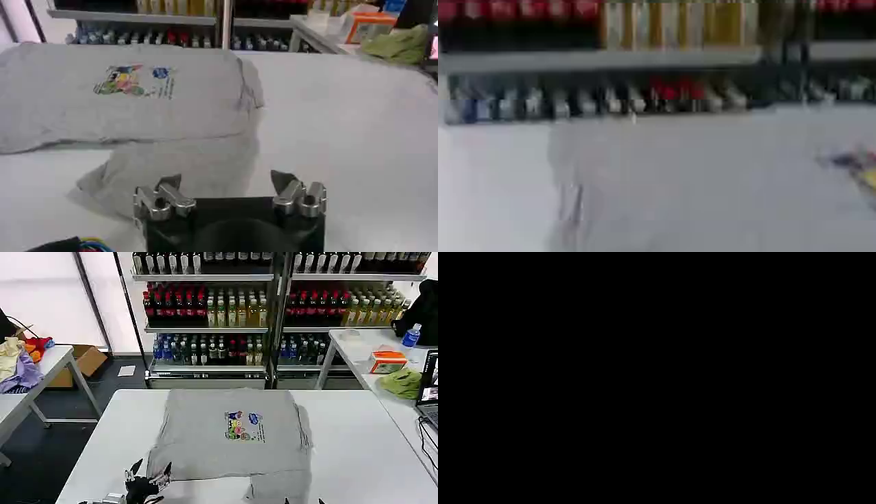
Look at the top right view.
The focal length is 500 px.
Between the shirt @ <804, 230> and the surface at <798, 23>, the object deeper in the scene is the surface at <798, 23>.
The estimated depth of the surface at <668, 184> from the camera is 45.2 centimeters.
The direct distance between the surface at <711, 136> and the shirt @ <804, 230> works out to 20.0 centimeters.
